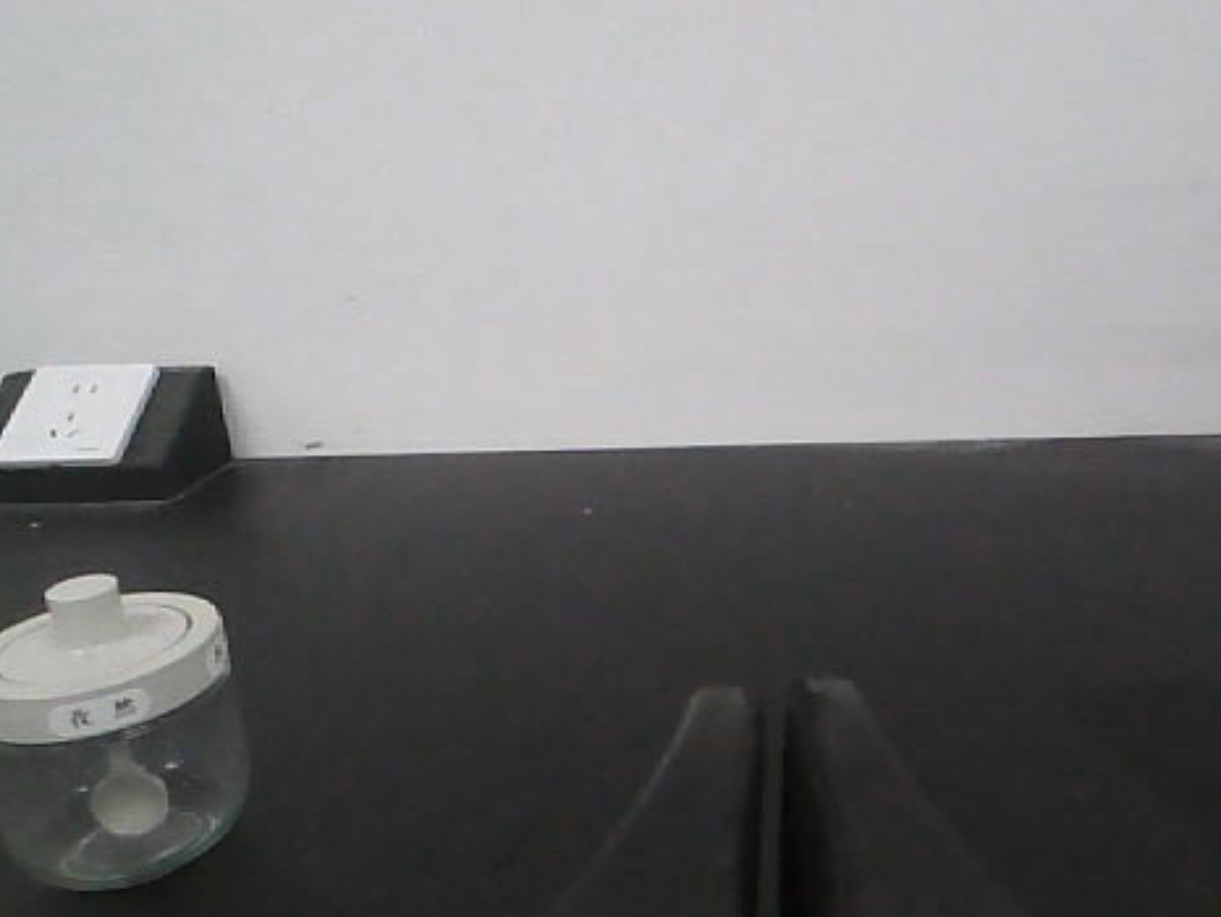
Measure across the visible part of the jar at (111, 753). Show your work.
Physical size: about 10.5 cm
Edge pixels: (77, 577), (137, 880)
Apparent size = sqrt((137 - 77)^2 + (880 - 577)^2) = 309 px
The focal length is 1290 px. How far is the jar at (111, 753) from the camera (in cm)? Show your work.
Distance = focal length * physical size / apparent size = 1290 * 10.5 / 309 = 43.8 cm
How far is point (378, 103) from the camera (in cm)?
83.3
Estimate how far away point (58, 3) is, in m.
0.822
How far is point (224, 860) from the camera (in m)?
0.459
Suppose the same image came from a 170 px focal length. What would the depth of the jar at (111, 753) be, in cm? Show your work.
Distance = focal length * physical size / apparent size = 170 * 10.5 / 309 = 5.8 cm
